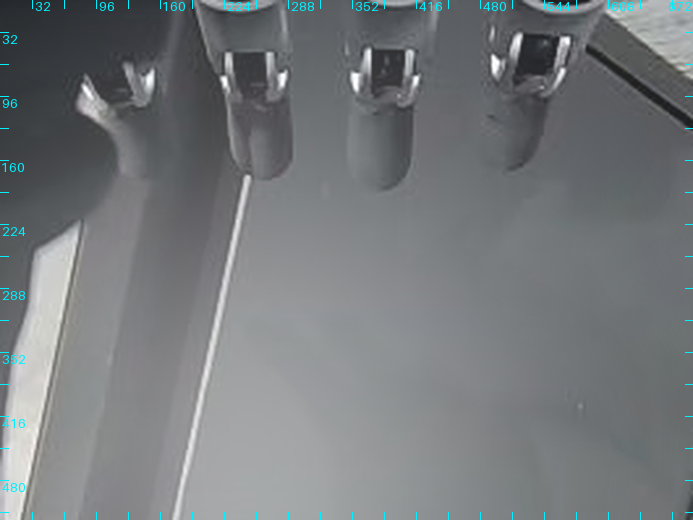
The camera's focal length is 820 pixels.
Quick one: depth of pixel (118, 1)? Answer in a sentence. The depth of pixel (118, 1) is 7.2 cm.
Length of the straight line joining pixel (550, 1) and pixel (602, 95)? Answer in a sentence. From pixel (550, 1) to pixel (602, 95) it is 24.9 cm.
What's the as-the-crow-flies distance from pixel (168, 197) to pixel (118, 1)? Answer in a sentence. The 3D distance between pixel (168, 197) and pixel (118, 1) comes to 16.6 cm.
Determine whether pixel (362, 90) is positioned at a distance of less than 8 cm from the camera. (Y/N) N
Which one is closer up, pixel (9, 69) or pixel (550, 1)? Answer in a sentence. For pixel (9, 69) versus pixel (550, 1), closer to the camera is pixel (9, 69).
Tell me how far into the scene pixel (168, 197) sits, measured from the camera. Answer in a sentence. The image puts pixel (168, 197) at a depth of 23.6 cm.
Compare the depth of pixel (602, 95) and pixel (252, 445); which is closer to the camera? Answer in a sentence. Between pixel (602, 95) and pixel (252, 445), the one closer to the camera is pixel (252, 445).
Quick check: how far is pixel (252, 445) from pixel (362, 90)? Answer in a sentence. From pixel (252, 445) to pixel (362, 90) it is 13.2 cm.
